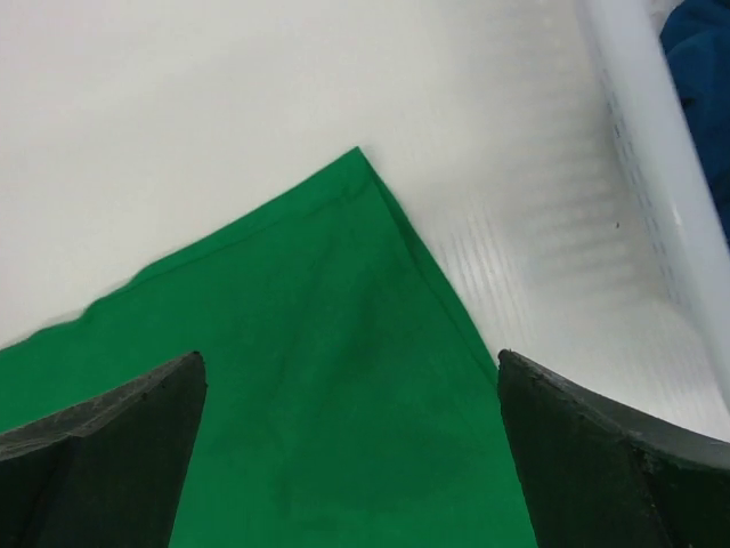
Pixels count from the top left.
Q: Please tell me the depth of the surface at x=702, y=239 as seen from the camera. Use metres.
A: The z-distance from the camera to the surface at x=702, y=239 is 0.137 m.
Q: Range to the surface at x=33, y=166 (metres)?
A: The z-distance from the camera to the surface at x=33, y=166 is 0.260 m.
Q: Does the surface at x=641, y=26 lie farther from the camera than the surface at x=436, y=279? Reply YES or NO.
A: NO
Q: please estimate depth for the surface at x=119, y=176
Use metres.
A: The range from the camera to the surface at x=119, y=176 is 0.256 m.
